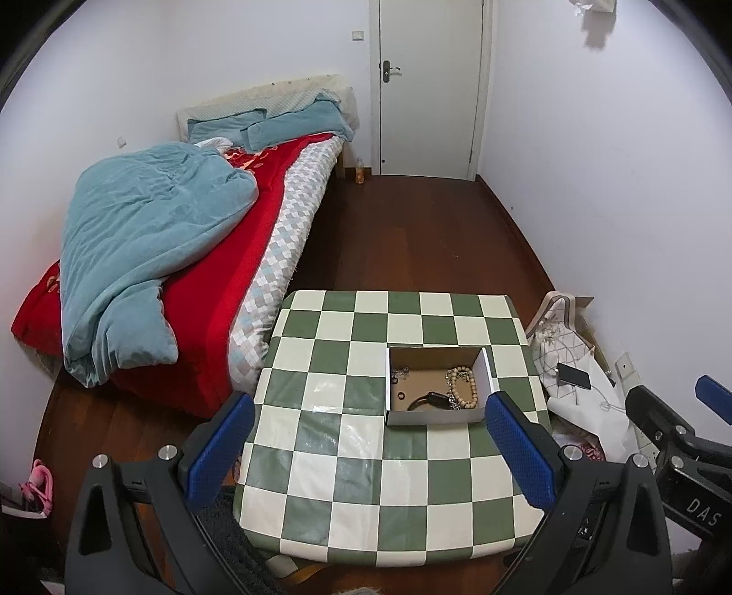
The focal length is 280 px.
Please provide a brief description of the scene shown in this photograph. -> The photograph shows a bedroom with an unmade bed, a closed door and a covered table holding an open box of small items, with dark and blue gripper parts in the foreground.
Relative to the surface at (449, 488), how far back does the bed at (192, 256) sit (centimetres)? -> 27.4 centimeters.
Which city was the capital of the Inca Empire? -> Cusco
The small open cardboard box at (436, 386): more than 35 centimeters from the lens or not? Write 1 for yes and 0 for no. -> 1
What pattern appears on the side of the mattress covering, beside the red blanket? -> Small pale blue, grey and white geometric shapes
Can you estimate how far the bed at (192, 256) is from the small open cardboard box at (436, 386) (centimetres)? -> 69.2 centimeters.
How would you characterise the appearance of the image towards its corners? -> The upper corners are darkened, and the view is curved as if taken through a wide-angle lens.
